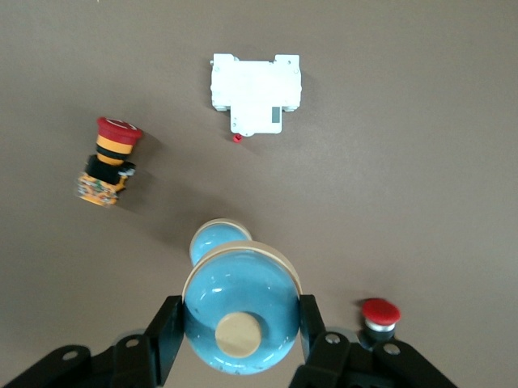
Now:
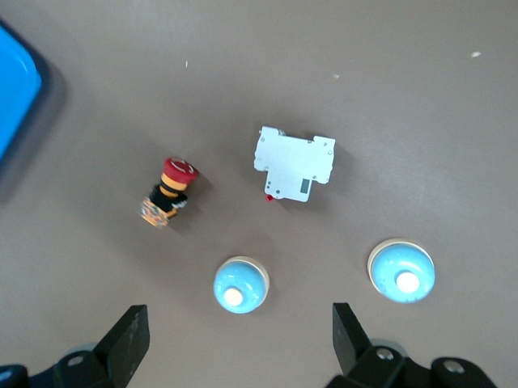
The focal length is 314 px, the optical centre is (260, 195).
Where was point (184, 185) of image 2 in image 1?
[128, 146]
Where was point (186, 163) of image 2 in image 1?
[125, 122]
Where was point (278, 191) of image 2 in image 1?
[246, 128]
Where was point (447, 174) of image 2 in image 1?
[411, 80]
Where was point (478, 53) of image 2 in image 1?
out of view
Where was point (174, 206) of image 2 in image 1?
[122, 175]
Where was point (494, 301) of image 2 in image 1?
[471, 198]
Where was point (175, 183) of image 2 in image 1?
[117, 145]
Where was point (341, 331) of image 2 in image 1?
on the gripper
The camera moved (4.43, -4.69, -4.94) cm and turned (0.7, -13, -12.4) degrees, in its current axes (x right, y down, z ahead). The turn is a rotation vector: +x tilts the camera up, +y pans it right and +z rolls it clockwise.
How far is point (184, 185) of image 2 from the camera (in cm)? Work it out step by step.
In image 1: (128, 146)
Lens distortion: small
With the camera's turn undone = (128, 146) rotated by (-0.7, 13, 12.4) degrees = (217, 135)
Shift in y = 135 − 185 = -50 px
Pixels from centre = 135 − 195 = -60 px
Depth = (focal length × move down − pixels from centre × move ahead) ÷ shift = (314 × (-4.69) − (-60) × (-4.94)) ÷ (-50) = (-1472.66 − 296.4) ÷ (-50) = -1769.06 ÷ (-50) = 35.4 cm
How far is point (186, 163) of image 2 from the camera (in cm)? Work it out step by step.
In image 1: (125, 122)
Lens distortion: small
With the camera's turn undone = (125, 122) rotated by (-0.7, 13, 12.4) degrees = (220, 112)
Shift in y = 112 − 163 = -51 px
Pixels from centre = 112 − 195 = -83 px
Depth = (focal length × move down − pixels from centre × move ahead) ÷ shift = (314 × (-4.69) − (-83) × (-4.94)) ÷ (-51) = (-1472.66 − 410.02) ÷ (-51) = -1882.68 ÷ (-51) = 36.9 cm
